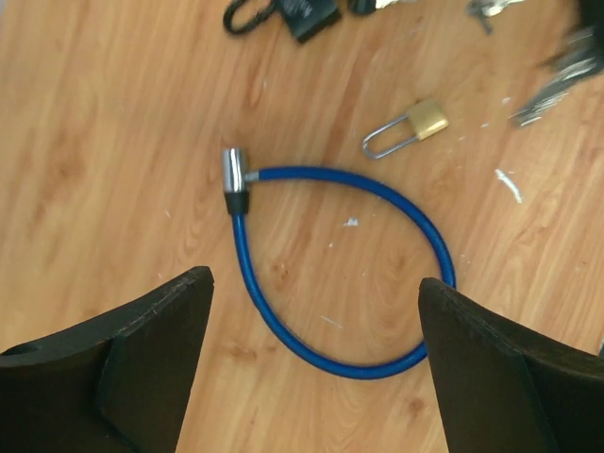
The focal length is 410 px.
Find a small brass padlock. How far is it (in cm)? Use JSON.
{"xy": [427, 117], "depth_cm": 34.6}
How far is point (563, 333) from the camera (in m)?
0.331
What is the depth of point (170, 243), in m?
0.420
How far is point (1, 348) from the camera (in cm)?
47.5
